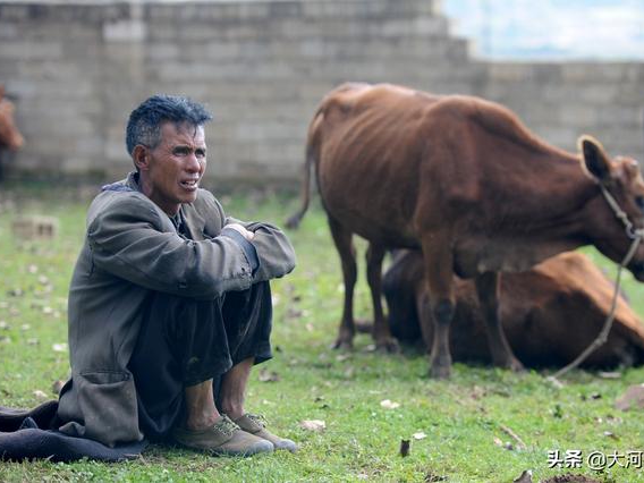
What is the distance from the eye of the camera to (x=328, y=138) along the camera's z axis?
725 inches

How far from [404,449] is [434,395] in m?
3.16

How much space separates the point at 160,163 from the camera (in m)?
10.1

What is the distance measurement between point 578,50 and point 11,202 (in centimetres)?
2170

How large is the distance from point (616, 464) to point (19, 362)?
4838 mm

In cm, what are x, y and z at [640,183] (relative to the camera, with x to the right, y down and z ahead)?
(219, -40, 1583)

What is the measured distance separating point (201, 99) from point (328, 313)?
14665 millimetres

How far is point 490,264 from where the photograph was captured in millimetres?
15769

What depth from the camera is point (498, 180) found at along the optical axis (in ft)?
51.7

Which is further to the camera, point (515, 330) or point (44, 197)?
point (44, 197)

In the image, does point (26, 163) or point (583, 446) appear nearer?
point (583, 446)

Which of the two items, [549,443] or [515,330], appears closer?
[549,443]

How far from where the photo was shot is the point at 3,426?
34.9ft

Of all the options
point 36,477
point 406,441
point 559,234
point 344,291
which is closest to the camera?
point 36,477

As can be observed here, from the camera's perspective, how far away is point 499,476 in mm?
10528

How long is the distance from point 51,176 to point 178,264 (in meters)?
25.4

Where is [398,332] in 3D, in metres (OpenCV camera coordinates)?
(0.60, 0.71, 17.95)

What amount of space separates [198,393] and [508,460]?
5.61 feet

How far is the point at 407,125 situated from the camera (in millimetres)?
16545

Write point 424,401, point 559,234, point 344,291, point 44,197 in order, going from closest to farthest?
point 424,401 < point 559,234 < point 344,291 < point 44,197

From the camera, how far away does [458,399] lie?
13.9m

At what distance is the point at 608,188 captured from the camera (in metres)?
15.8

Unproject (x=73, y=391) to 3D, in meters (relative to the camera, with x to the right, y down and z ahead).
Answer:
(-1.09, 0.66, 10.13)
